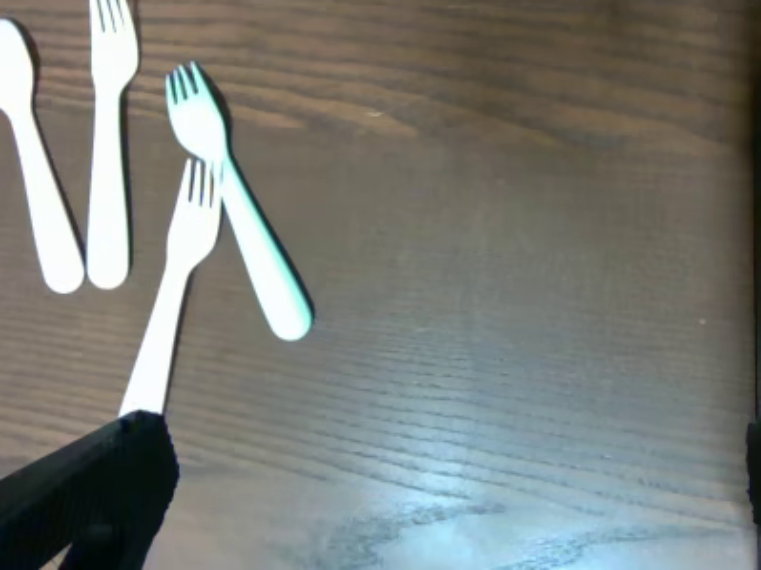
With respect to the gripper tips, the lateral displacement of the white spoon at (x=25, y=151) is 23.8 centimeters left.
